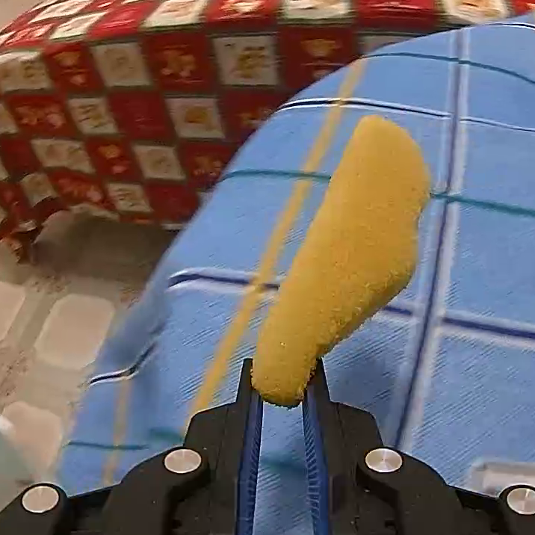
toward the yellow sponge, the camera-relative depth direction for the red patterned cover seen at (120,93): closer
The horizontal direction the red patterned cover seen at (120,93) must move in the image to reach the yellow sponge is right.
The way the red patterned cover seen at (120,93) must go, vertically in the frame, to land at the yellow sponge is down.
